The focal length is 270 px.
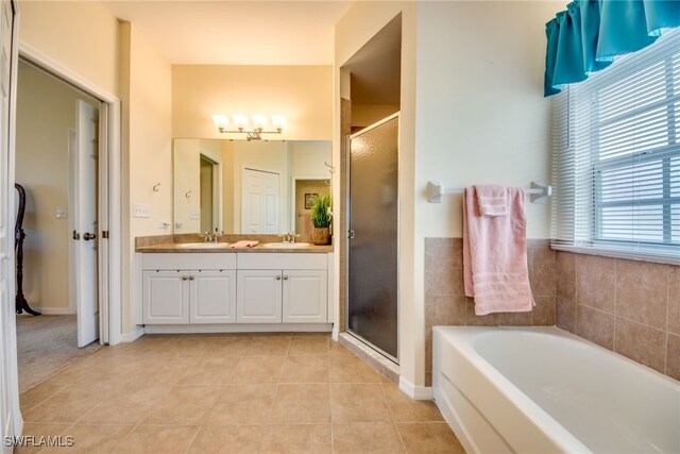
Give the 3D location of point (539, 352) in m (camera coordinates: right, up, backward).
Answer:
(1.13, -0.71, -1.54)

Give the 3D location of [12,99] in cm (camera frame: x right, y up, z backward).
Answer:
(-151, 59, -125)

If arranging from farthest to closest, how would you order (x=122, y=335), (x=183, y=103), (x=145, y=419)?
1. (x=183, y=103)
2. (x=122, y=335)
3. (x=145, y=419)

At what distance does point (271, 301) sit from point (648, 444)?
7.85ft

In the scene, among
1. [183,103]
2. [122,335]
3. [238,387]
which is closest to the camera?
[238,387]

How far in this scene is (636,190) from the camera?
4.36ft

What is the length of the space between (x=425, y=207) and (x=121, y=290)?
2629mm

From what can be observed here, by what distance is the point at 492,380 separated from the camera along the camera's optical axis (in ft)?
3.60

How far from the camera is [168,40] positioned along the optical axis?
2586 millimetres

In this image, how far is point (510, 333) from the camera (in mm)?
1599

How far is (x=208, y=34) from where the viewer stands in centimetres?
249

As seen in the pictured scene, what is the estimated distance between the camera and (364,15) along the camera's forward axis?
2.04 meters

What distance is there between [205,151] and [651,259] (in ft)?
11.6

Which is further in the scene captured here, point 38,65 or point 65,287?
point 65,287

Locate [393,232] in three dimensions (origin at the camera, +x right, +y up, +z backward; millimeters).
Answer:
(377, -37, -1912)

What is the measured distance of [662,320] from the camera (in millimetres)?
1190

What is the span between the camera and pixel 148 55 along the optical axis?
259cm

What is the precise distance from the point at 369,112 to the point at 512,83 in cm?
184

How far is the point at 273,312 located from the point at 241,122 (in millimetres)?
2019

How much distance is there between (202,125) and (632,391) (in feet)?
12.5

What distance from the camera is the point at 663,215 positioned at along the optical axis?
1.22 metres

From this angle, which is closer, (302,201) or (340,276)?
(340,276)

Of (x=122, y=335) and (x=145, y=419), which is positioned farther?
(x=122, y=335)
